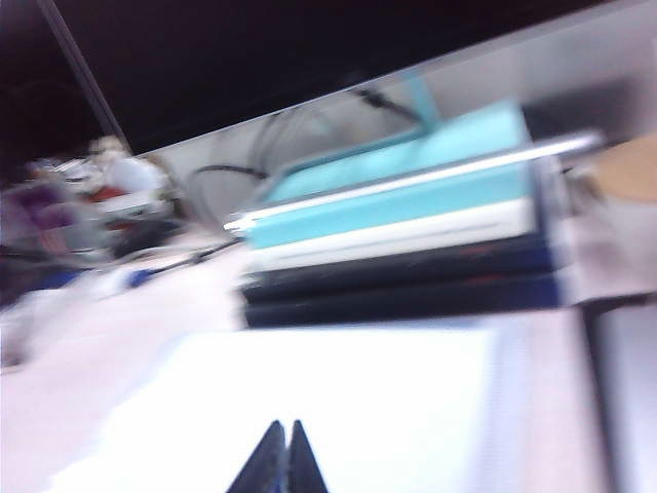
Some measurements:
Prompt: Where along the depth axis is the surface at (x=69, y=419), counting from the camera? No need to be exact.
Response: 423 millimetres.

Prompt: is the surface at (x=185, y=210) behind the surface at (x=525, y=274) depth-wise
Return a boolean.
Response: True

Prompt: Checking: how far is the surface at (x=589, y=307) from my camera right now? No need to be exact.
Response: 330 millimetres.

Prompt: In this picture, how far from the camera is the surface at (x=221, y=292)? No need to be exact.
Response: 555 millimetres.

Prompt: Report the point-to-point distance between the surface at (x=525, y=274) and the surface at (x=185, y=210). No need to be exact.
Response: 634 millimetres.

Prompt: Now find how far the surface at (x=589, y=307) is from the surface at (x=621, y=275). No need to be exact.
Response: 45 millimetres.

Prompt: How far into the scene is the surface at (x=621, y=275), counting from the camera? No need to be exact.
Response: 350 millimetres.

